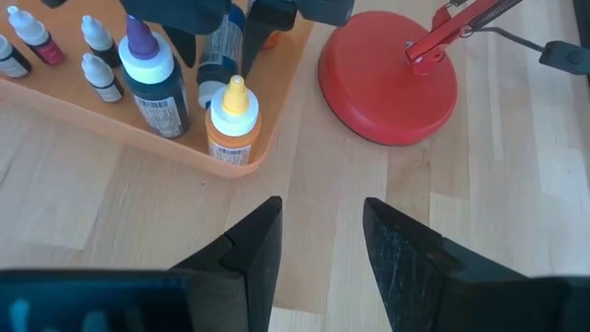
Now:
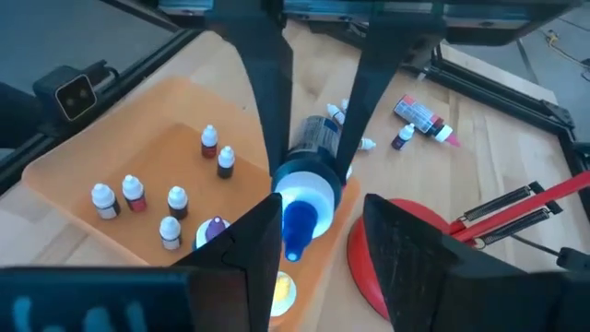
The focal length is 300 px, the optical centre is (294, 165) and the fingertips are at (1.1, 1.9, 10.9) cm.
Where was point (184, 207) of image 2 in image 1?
[111, 46]
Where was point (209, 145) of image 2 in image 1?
out of view
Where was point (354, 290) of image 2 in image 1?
[330, 114]
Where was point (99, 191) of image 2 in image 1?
out of view
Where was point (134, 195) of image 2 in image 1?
[35, 37]
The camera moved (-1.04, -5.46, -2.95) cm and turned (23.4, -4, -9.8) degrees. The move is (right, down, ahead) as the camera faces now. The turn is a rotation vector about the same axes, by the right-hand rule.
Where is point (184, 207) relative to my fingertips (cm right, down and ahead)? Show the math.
In image 1: (111, 46)
Lens distortion: small
With the camera's turn undone = (111, 46) rotated by (-23.4, 4, 9.8) degrees = (163, 152)
Parallax in y = 152 − 207 = -55 px
Pixels from centre = 152 − 165 = -13 px
Depth = (focal length × move down − pixels from centre × move ahead) ÷ parallax = (300 × (-5.46) − (-13) × (-2.95)) ÷ (-55) = (-1638 − 38.35) ÷ (-55) = -1676.35 ÷ (-55) = 30.5 cm
Right of the camera = (x − centre x) × depth ÷ focal length = (184 − 294) × 30.5 ÷ 300 = -11.2 cm
Down from the camera = (y − centre y) × depth ÷ focal length = (207 − 165) × 30.5 ÷ 300 = 4.3 cm
Offset = (right, down, depth) − fingertips = (-11.2, 4.3, 30.5) − (1.1, 1.9, 10.9) = (-12.3, 2.4, 19.6) cm
Would closing now pinch that exact spot? no
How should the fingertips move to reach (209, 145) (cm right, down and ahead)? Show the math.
In image 1: out of view, so can't triangulate
Depth by eye ≈ 34.5 cm
Right of the camera = (x − centre x) × depth ÷ focal length = (209 − 294) × 34.5 ÷ 300 = -9.8 cm
Down from the camera = (y − centre y) × depth ÷ focal length = (145 − 165) × 34.5 ÷ 300 = -2.3 cm
Offset = (right, down, depth) − fingertips = (-9.8, -2.3, 34.5) − (1.1, 1.9, 10.9) = (-10.9, -4.2, 23.6) cm
Would closing now pinch that exact spot? no
